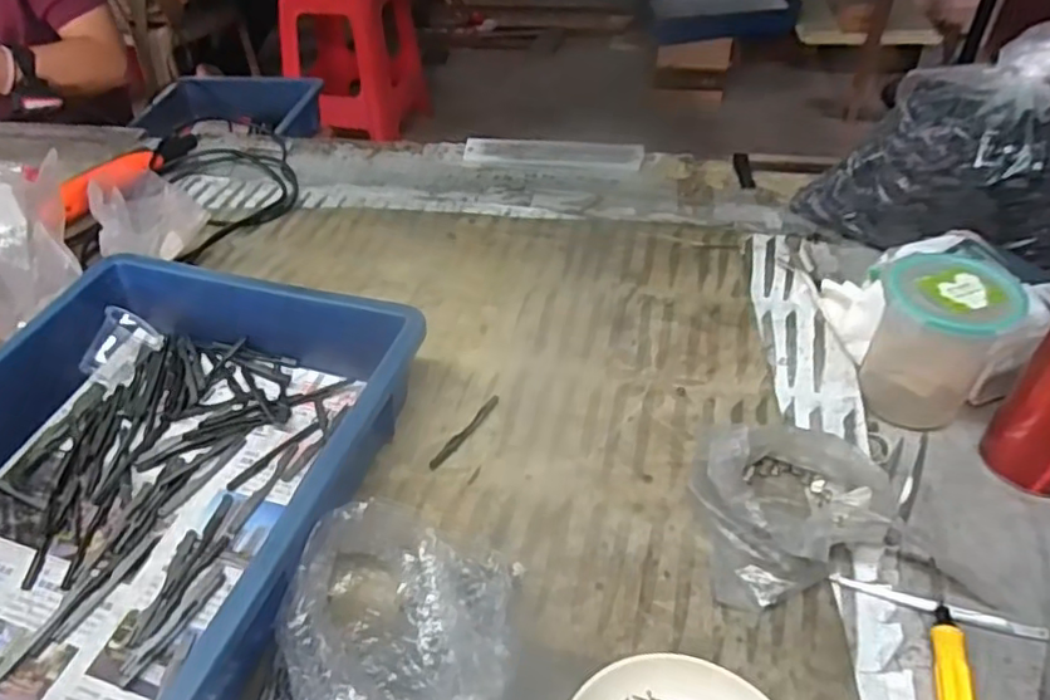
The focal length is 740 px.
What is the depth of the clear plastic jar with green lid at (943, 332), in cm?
51.0
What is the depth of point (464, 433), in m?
0.553
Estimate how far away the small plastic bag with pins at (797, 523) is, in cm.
46.8
